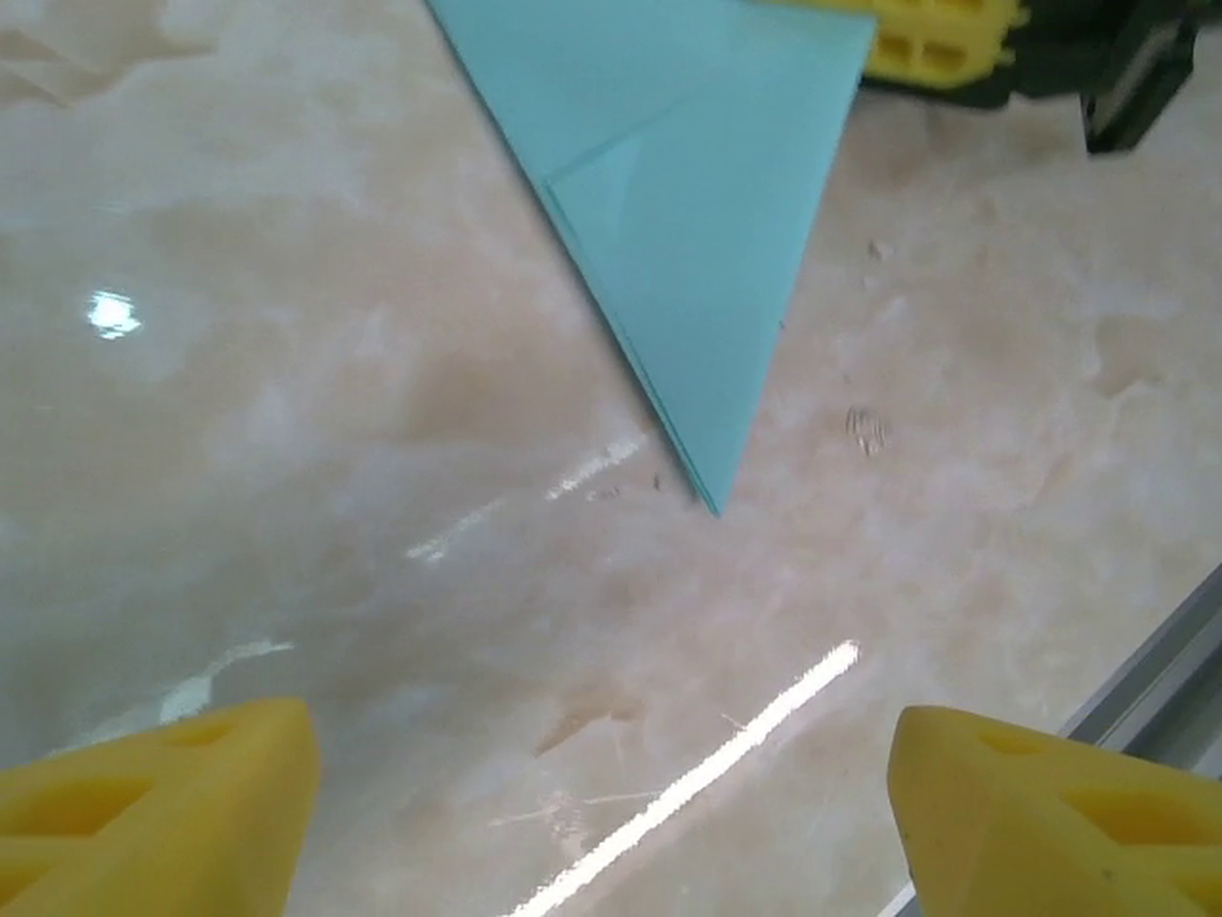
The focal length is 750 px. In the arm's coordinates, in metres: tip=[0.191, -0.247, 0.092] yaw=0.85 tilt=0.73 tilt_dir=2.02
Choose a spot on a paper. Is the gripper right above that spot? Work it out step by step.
Paper: at (697, 211)
Going straight down, the gripper lands at: (481, 686)
Error right in the picture ≈ 0.054 m
Error up in the picture ≈ 0.126 m
Picture right, in the arm's axes = (cos(yaw), sin(yaw)) = (cos(0.85), sin(0.85)) = (0.660, 0.751)
Picture up, in the arm's axes = (-sin(yaw), cos(yaw)) = (-0.751, 0.660)
Move = error right × picture right + error up × picture up = 0.054 × (0.660, 0.751) + 0.126 × (-0.751, 0.660) = (-0.059, 0.124) m
Goal = tip + move = (0.191, -0.247) + (-0.059, 0.124) = (0.132, -0.123) m
Length of the move = √((-0.059)² + 0.124²) = 0.137 m
Lined up (within 0.02 m)? 0.137 ≥ 0.02, so no
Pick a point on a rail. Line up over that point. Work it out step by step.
Rail: at (1163, 669)
Going straight down, the gripper lands at: (481, 686)
Error right in the picture ≈ 0.212 m
Error up in the picture ≈ 0.001 m
Picture right, in the arm's axes = (cos(yaw), sin(yaw)) = (cos(0.85), sin(0.85)) = (0.660, 0.751)
Picture up, in the arm's axes = (-sin(yaw), cos(yaw)) = (-0.751, 0.660)
Move = error right × picture right + error up × picture up = 0.212 × (0.660, 0.751) + 0.001 × (-0.751, 0.660) = (0.139, 0.160) m
Goal = tip + move = (0.191, -0.247) + (0.139, 0.160) = (0.330, -0.087) m
Length of the move = √(0.139² + 0.160²) = 0.212 m
Lined up before moving (within 0.02 m)? 0.212 ≥ 0.02, so no
